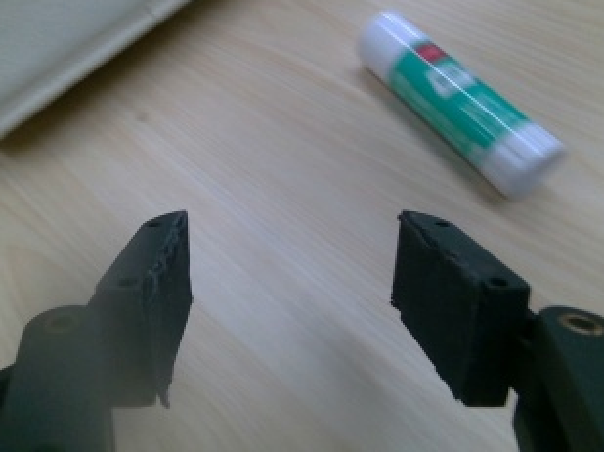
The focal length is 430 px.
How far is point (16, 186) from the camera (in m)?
0.190
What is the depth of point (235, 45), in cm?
22.8
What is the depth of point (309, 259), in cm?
15.8
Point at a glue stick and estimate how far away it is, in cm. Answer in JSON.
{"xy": [503, 143], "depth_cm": 15.3}
